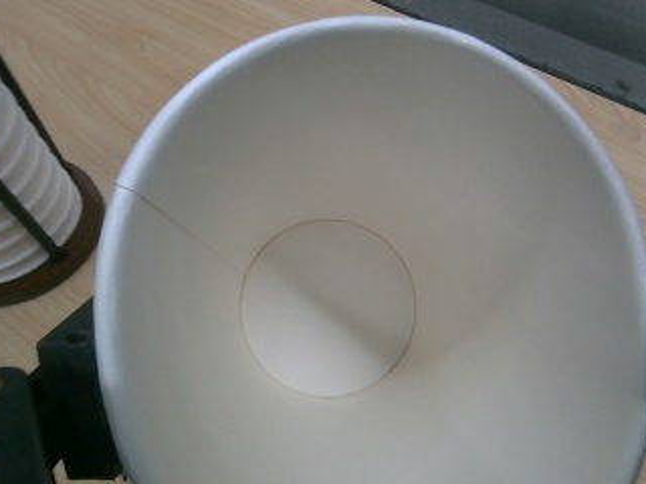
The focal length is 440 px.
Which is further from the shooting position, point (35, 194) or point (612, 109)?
point (612, 109)

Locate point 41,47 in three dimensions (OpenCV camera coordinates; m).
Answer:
(-0.238, -0.165, 0.378)

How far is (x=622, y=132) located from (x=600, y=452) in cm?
36.5

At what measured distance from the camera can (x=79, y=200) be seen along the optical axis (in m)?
0.274

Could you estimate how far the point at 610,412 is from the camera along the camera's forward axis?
0.227 feet

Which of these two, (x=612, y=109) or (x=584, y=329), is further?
(x=612, y=109)

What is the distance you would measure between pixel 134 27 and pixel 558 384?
17.30 inches

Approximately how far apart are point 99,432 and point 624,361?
0.267 feet

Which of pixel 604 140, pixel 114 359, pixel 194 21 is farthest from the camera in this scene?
pixel 194 21

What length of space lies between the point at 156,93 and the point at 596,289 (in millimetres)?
353

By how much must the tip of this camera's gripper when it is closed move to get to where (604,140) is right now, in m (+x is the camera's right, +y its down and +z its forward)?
(0.213, -0.088, 0.229)

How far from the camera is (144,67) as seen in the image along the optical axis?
36.8 centimetres

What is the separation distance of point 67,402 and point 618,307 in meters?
0.086

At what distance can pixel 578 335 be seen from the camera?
0.076 metres

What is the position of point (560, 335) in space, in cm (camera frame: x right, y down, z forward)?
(4.4, 1.7, 7.9)

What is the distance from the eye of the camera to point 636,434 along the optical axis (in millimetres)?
65

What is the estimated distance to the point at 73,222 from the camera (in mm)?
264

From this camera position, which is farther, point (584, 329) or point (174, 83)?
point (174, 83)

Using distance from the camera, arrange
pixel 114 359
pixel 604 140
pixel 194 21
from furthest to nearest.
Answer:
pixel 194 21 → pixel 604 140 → pixel 114 359

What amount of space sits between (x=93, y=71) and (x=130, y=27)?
6.3cm

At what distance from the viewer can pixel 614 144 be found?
1.112 ft

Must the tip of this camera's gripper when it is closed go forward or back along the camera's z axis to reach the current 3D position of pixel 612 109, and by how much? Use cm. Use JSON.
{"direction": "forward", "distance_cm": 24.9}

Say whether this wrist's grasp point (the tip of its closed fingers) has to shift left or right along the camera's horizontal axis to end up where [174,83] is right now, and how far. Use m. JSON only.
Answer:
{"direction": "left", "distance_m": 0.132}

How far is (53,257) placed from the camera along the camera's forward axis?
0.254 m

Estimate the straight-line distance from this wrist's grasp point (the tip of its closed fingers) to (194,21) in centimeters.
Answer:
38.1

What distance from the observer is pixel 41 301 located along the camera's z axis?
0.847ft

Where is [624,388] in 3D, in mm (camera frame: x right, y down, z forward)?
(49, 24, 69)
